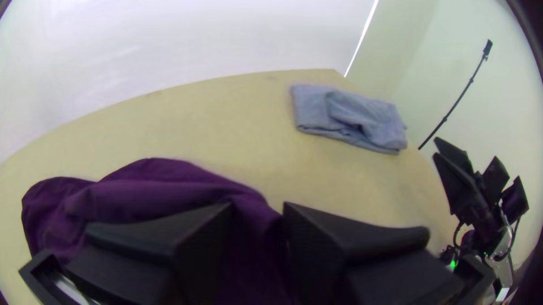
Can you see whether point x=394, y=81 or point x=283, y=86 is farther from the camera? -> point x=394, y=81
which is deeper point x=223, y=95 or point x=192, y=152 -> point x=223, y=95
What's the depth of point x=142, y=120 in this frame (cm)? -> 33.7
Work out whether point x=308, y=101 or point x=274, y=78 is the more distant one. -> point x=274, y=78
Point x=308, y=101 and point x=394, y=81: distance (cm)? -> 146.9
